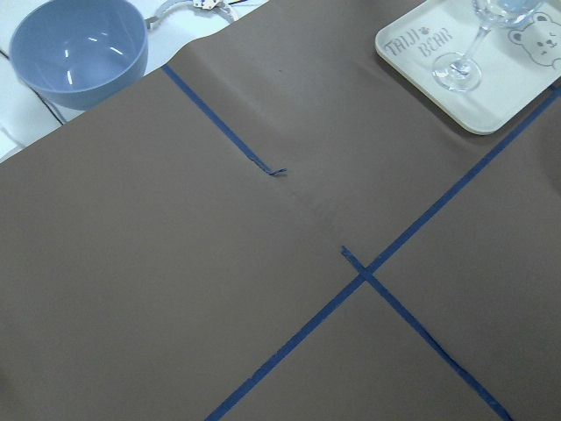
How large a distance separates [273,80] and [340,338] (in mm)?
353

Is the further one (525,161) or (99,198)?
(525,161)

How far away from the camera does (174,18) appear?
73.4 cm

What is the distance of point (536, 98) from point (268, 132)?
38.1 centimetres

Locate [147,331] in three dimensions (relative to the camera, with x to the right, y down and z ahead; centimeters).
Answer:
(-14.0, 12.5, 42.9)

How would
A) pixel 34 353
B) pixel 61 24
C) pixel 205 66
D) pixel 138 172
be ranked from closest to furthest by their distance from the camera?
pixel 34 353
pixel 138 172
pixel 205 66
pixel 61 24

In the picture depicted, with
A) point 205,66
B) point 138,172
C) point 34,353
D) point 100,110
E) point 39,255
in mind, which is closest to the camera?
point 34,353

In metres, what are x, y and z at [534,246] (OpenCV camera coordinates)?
(0.301, 0.040, 0.483)

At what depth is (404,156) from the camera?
52.6cm

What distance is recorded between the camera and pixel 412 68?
0.584 metres

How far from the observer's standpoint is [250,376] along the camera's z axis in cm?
41.5

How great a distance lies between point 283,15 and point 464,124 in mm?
310

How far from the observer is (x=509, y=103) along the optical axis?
564 millimetres

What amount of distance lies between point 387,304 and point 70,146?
43.0 cm

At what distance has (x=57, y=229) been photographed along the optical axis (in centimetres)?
47.0

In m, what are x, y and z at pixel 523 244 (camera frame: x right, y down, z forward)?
(0.288, 0.037, 0.483)

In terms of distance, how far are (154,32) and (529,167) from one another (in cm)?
63.2

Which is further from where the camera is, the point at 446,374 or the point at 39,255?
the point at 39,255

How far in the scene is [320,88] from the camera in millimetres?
565

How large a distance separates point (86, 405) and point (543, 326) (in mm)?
485

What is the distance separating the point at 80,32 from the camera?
25.07 inches

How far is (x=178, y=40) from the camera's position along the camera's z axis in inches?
27.93
